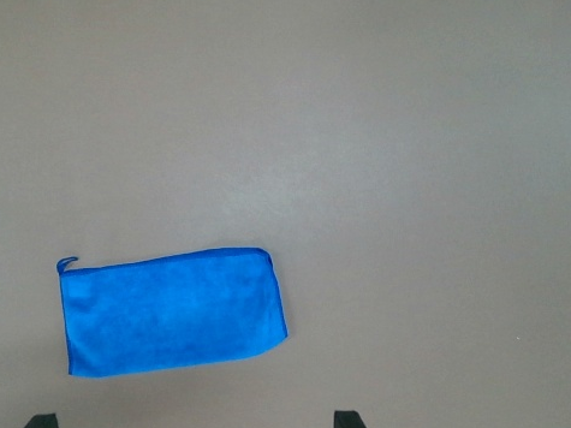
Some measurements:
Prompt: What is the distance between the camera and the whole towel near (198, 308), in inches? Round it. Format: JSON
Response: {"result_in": 24}

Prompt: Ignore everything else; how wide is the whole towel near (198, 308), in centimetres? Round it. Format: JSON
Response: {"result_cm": 14}

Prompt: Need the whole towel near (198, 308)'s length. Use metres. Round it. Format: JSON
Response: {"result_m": 0.29}

